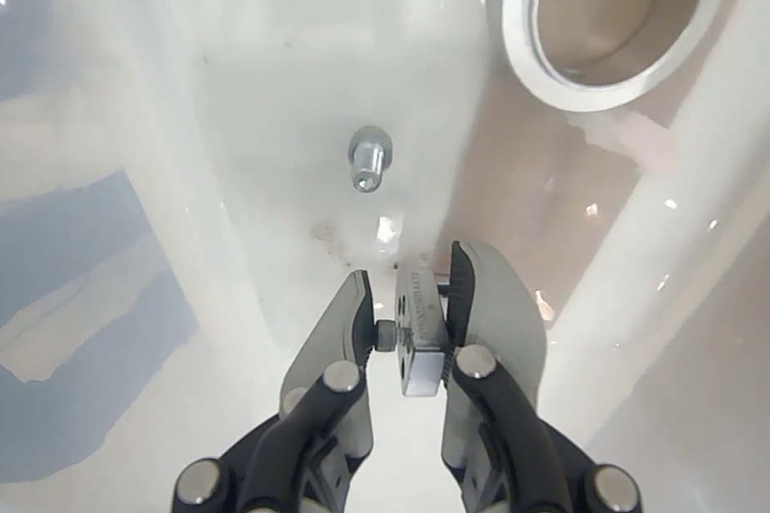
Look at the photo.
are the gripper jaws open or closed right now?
closed on a metal part

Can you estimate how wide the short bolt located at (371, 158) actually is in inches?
~0.5 inches

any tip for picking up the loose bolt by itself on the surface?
Grip it squarely across its sides so it doesn't roll or slip away.

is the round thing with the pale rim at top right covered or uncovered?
uncovered

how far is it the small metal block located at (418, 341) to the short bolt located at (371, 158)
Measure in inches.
~2.1 inches

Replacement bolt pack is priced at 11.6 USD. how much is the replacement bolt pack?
11.6 USD

